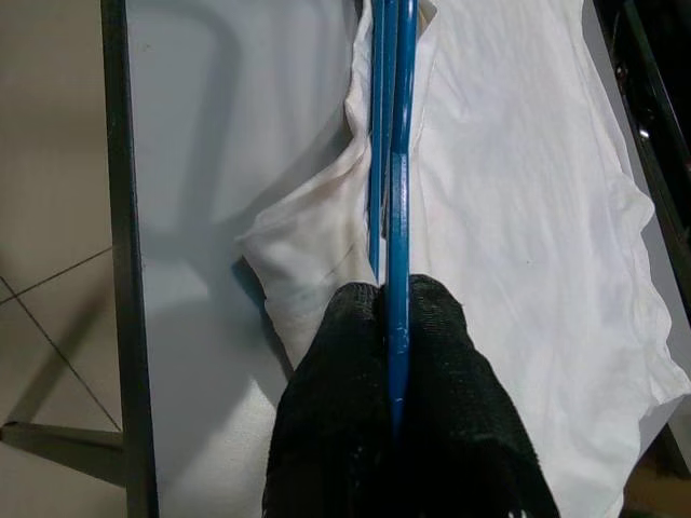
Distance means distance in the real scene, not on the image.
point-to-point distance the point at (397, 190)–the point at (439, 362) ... 3.2 centimeters
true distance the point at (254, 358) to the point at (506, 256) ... 17.4 centimeters
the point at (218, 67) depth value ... 15.0 centimeters
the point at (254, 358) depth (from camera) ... 13.3 centimeters
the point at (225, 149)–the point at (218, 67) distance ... 3.1 centimeters
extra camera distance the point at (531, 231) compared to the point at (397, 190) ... 20.9 centimeters
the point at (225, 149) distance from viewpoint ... 14.3 centimeters
